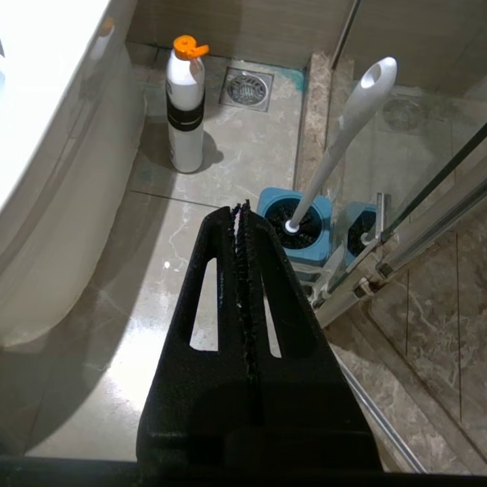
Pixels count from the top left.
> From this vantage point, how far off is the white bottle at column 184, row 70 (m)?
Roughly 0.598 metres.
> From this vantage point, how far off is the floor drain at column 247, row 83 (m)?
Roughly 0.893 metres.
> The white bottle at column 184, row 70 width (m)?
Roughly 0.056 metres.
